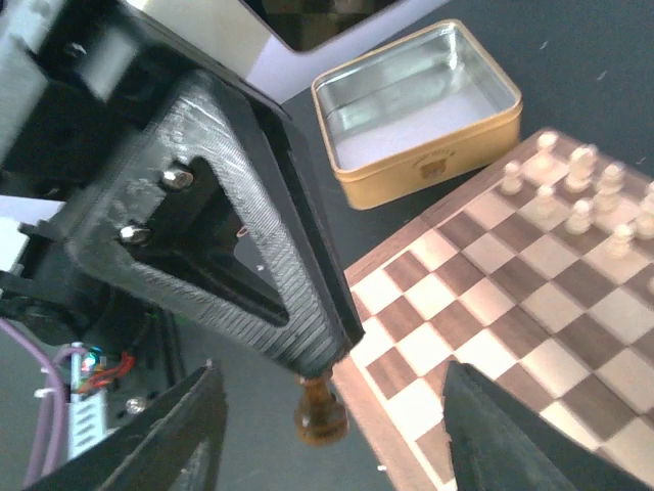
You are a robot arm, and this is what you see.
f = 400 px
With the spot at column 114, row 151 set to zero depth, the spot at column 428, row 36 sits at 363 millimetres.
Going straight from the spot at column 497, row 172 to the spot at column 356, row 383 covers 220 millimetres.
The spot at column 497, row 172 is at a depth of 355 millimetres.
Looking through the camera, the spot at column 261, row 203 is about 97 millimetres away.
